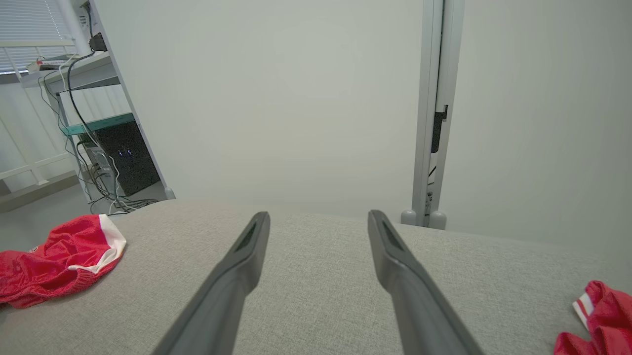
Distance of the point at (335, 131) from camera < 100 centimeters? Yep.
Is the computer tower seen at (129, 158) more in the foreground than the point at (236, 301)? Nope.
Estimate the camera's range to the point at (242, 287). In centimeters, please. 7.5 centimeters.
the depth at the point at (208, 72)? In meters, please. 0.687 meters.
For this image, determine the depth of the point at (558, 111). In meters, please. 0.433 meters.
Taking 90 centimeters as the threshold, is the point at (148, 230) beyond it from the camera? Nope.
